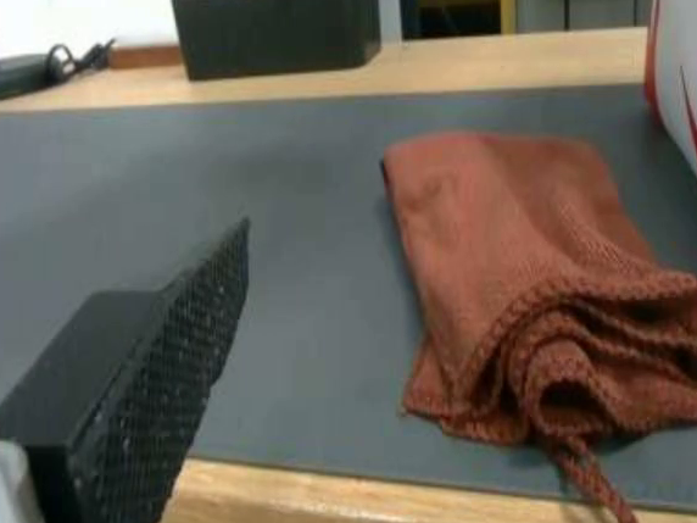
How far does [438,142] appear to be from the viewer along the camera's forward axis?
1.023ft

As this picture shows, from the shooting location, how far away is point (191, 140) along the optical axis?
0.54m

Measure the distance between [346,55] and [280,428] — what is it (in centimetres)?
56.1

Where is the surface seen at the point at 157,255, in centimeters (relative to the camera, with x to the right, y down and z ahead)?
(-10.1, -0.3, 34.5)

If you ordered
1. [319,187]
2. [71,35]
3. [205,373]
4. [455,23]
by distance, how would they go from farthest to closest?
[455,23] > [71,35] > [319,187] > [205,373]

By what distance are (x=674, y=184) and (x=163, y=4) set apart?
0.84 meters

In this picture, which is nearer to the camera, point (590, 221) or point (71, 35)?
point (590, 221)

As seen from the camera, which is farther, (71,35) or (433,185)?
(71,35)

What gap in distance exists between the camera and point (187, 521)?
0.631ft

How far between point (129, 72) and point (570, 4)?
1834 mm

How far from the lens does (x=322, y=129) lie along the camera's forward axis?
0.51 m

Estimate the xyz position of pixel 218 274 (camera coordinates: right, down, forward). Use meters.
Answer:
(-0.022, 0.002, 0.111)

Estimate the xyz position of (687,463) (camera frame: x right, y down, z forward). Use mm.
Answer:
(89, 40, 147)

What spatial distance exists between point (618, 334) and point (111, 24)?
3.284ft

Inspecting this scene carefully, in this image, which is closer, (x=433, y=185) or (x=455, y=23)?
(x=433, y=185)

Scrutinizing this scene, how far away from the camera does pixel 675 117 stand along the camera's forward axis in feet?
0.98

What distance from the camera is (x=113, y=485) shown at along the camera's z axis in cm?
8.2

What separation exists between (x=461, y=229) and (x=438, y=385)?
47 mm

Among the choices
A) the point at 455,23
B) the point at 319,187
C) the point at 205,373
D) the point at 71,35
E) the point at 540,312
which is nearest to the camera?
the point at 205,373

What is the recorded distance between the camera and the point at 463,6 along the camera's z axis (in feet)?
6.75

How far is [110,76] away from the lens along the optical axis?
0.90 meters

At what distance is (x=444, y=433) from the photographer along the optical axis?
0.591ft

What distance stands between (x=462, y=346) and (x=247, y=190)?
259 mm
